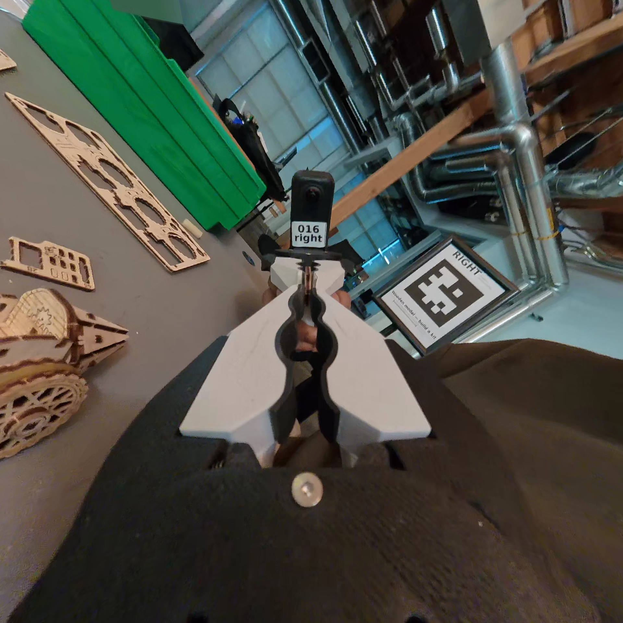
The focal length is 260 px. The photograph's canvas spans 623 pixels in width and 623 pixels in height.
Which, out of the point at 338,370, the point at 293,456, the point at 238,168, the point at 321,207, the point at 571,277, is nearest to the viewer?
the point at 338,370

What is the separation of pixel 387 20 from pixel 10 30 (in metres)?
4.66

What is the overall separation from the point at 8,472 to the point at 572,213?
387.2 centimetres

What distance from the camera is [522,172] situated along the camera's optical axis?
2.08 meters

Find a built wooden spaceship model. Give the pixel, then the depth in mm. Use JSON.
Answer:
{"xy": [43, 354], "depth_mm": 84}

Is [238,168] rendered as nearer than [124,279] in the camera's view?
No

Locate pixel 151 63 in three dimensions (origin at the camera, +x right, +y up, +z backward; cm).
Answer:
(-17.9, 27.7, -29.2)

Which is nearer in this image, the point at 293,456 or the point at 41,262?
the point at 41,262

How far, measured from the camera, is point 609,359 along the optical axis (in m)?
0.27

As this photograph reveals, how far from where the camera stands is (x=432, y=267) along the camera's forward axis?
2.571 ft

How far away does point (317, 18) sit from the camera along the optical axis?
3.82m

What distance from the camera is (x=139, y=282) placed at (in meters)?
0.19

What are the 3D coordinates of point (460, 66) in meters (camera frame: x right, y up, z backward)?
(1.362, 2.235, -2.383)

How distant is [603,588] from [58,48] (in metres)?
0.63

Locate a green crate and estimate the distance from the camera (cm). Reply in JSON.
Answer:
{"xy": [135, 101], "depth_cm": 30.8}

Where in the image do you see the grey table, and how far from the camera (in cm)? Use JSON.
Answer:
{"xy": [162, 303], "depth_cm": 20.2}

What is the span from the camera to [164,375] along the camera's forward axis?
163mm

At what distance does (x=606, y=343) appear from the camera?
2085 mm

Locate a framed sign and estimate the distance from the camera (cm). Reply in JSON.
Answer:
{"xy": [445, 293], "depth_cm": 75.5}

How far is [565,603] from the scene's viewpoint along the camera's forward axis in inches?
1.58

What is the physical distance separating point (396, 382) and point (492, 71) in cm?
296.3
